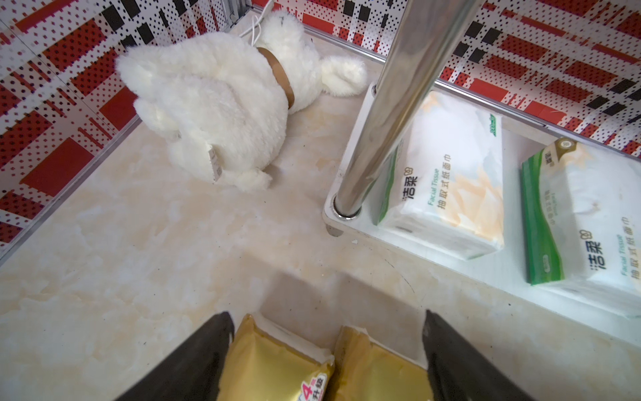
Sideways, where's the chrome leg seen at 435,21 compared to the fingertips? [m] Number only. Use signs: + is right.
0.037

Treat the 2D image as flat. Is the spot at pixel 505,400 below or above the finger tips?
below

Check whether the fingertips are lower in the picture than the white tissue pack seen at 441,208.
yep

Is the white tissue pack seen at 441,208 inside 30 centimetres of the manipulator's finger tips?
yep

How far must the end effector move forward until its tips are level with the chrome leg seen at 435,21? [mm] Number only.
30

